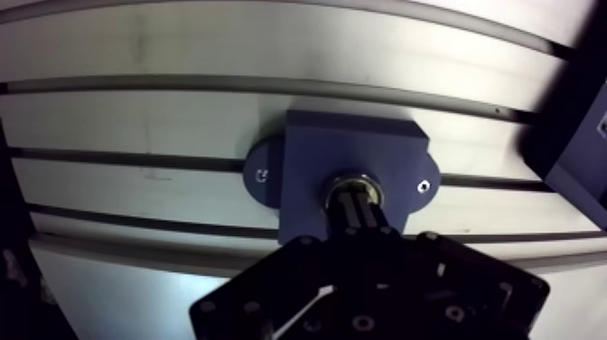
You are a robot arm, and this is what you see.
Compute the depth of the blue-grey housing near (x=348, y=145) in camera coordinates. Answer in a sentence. The blue-grey housing near (x=348, y=145) appears at a camera distance of 17.1 cm.
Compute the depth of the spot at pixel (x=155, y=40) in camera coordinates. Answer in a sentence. The spot at pixel (x=155, y=40) appears at a camera distance of 16.7 cm.
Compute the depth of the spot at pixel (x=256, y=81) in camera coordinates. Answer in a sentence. The spot at pixel (x=256, y=81) appears at a camera distance of 18.6 cm.
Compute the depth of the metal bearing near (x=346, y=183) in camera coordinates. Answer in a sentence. The metal bearing near (x=346, y=183) appears at a camera distance of 17.5 cm.
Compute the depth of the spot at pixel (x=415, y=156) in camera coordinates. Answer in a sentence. The spot at pixel (x=415, y=156) appears at a camera distance of 17.3 cm.
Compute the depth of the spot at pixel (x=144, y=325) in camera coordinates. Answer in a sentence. The spot at pixel (x=144, y=325) appears at a camera distance of 26.8 cm.
